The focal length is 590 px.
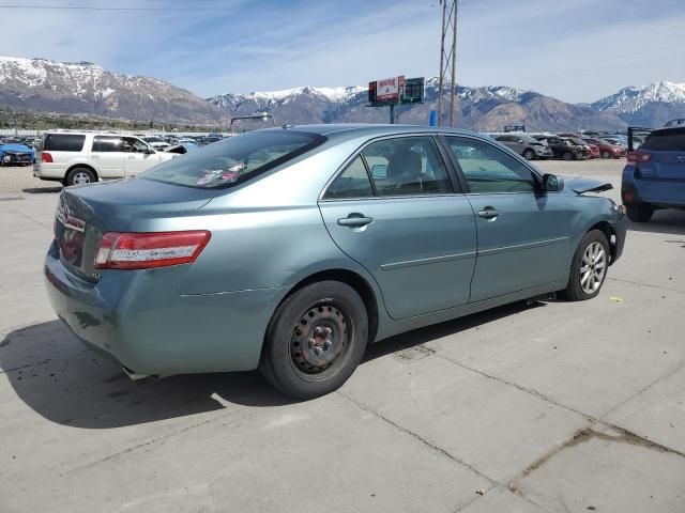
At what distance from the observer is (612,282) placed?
631 centimetres

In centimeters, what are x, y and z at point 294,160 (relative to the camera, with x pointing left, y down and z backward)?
(28, -56, -347)

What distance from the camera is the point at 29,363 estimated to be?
4035 millimetres

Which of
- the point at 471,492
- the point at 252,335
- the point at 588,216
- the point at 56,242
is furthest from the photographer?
the point at 588,216

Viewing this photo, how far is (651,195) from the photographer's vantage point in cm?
965

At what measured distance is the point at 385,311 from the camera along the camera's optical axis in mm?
3768

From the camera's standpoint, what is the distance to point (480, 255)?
4.25 metres

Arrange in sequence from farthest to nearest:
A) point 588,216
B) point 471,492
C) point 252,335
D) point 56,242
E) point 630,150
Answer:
point 630,150 → point 588,216 → point 56,242 → point 252,335 → point 471,492

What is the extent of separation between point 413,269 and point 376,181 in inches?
24.5

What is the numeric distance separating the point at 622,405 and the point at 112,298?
290 cm

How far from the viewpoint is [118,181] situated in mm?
4102

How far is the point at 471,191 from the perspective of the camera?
14.1 ft

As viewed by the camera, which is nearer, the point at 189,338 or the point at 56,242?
the point at 189,338

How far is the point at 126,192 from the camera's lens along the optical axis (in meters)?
3.42

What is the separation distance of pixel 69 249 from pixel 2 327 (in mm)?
1875

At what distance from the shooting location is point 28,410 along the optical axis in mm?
3369

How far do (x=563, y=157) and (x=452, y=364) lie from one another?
3622 centimetres

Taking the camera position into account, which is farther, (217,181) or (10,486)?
(217,181)

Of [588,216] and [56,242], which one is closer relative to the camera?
[56,242]

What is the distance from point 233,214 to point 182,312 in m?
0.57

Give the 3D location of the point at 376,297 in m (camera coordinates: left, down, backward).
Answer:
(-0.21, 0.26, -3.69)

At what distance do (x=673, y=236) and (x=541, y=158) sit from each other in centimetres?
2758

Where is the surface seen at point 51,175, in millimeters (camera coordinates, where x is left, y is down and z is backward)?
(7930, -2205, -16156)
